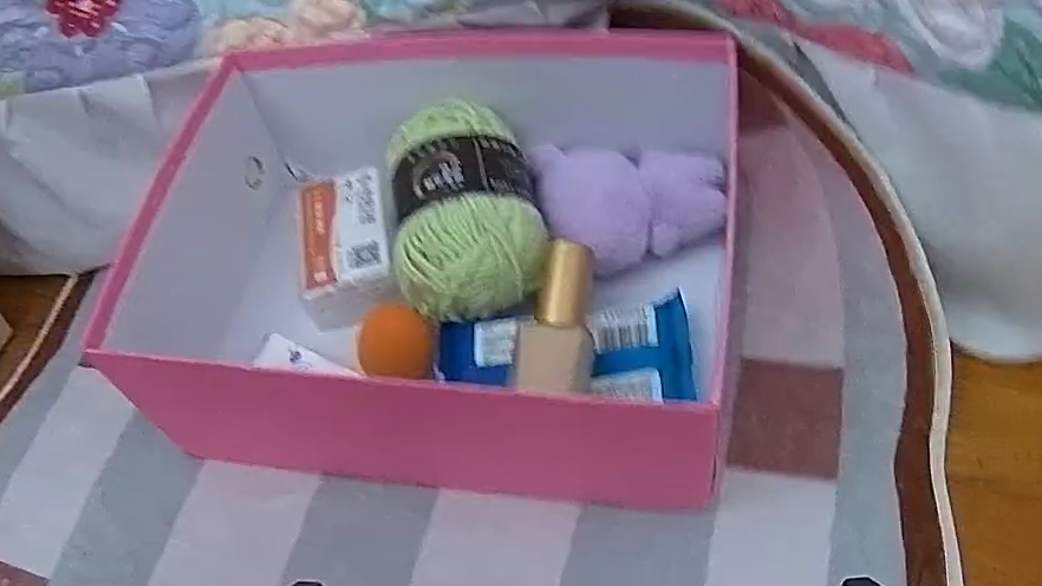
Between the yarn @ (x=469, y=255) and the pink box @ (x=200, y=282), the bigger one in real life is the pink box.
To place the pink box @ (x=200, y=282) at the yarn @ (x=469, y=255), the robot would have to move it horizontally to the right in the image.
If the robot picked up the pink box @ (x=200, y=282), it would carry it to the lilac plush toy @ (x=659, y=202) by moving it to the right in the frame.
